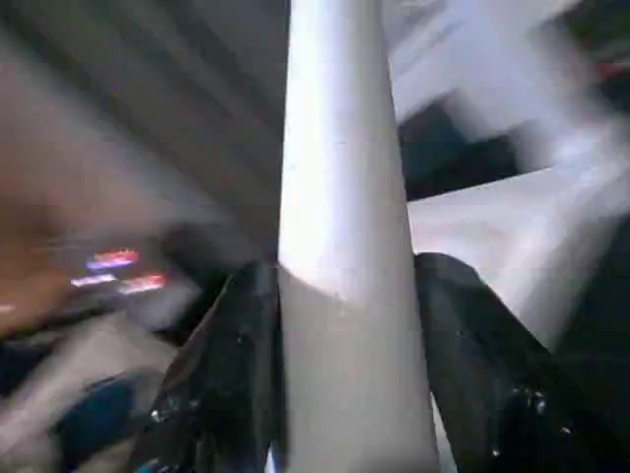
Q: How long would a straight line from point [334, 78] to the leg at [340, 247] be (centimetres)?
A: Somewhere around 5.6 cm.
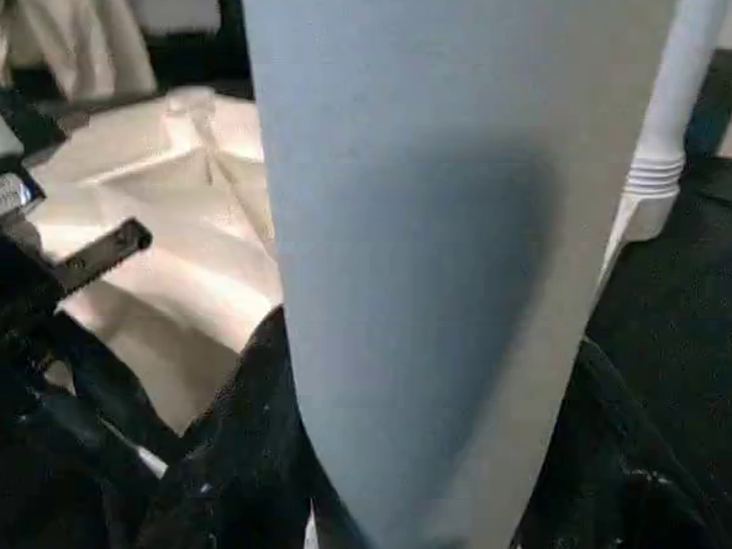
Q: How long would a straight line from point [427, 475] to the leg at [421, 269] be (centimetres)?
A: Somewhere around 3.2 cm.
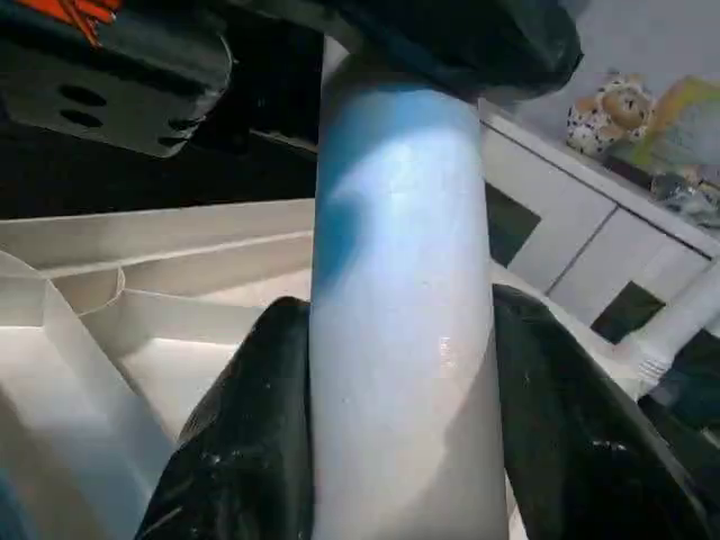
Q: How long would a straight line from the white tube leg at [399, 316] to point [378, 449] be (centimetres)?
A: Somewhere around 2.4 cm.
